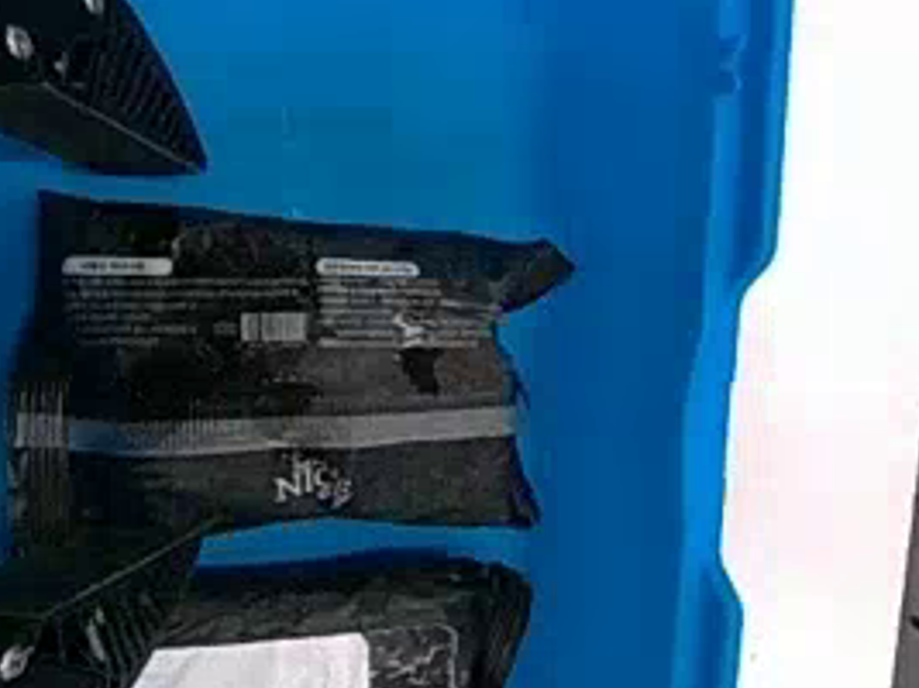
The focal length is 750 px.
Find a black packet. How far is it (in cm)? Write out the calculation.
Pixel: (266, 380)
Edges: (17, 367), (510, 416)
Size in the image = √((510 − 17)² + (416 − 367)²) = 495 px
Real size ≈ 12.6 cm
Distance = focal length × real size ÷ size in the image = 750 × 12.6 ÷ 495 = 19.1 cm
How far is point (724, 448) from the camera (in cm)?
19.5
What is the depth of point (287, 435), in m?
0.188
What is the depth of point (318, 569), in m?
0.215
